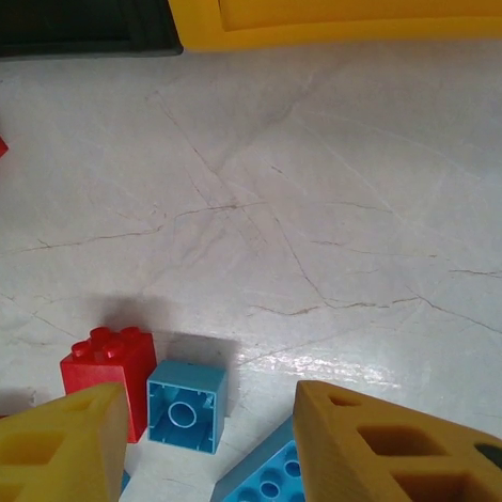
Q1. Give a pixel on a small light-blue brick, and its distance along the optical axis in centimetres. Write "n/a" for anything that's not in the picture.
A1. <186, 406>, 19 cm

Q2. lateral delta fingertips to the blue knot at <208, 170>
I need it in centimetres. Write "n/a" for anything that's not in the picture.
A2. n/a

